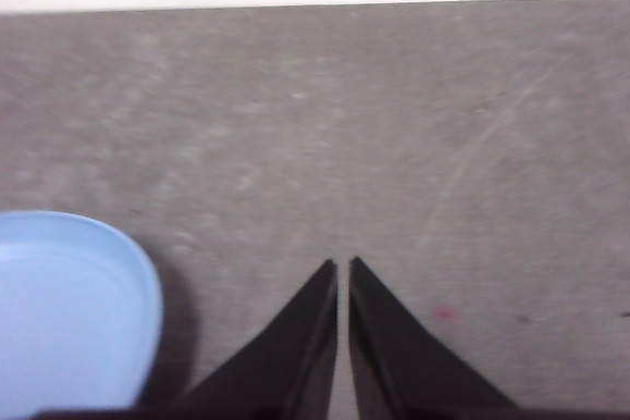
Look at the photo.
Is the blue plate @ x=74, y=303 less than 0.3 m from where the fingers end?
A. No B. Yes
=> B
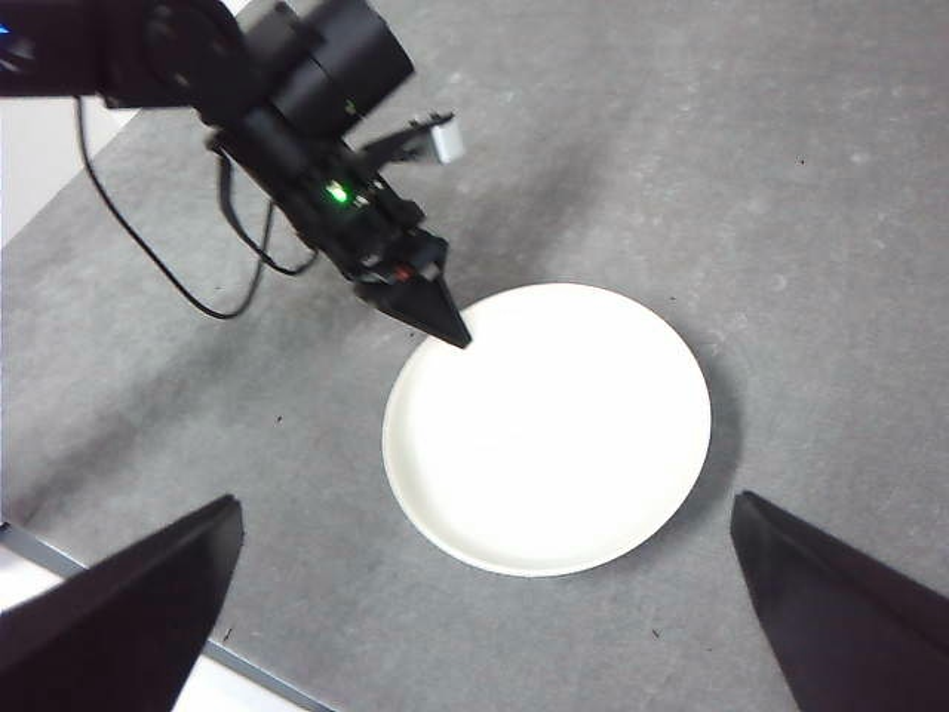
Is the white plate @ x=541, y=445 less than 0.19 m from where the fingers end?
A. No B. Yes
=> A
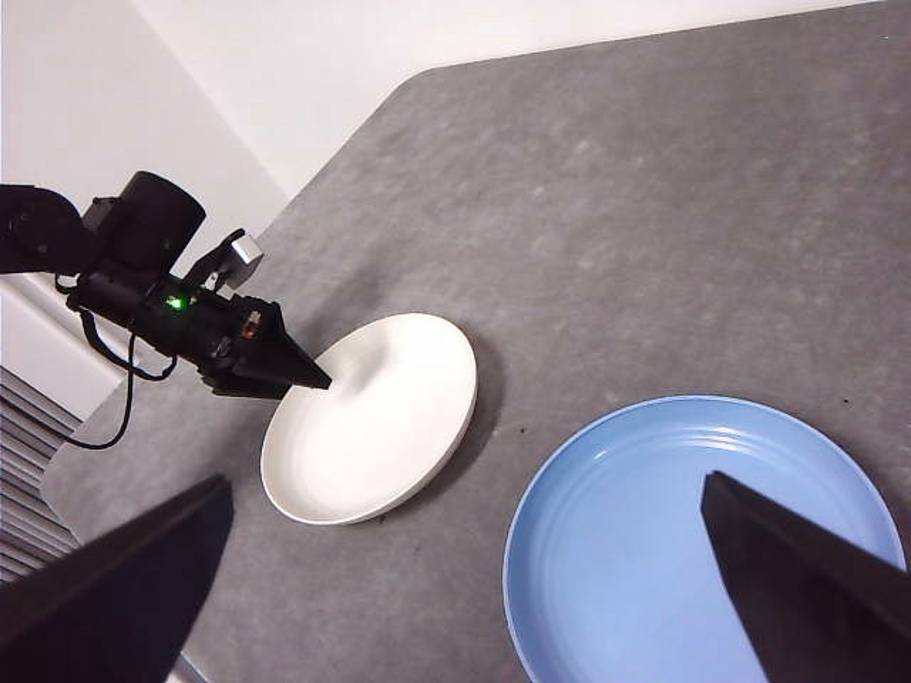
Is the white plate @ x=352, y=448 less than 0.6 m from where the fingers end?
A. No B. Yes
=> B
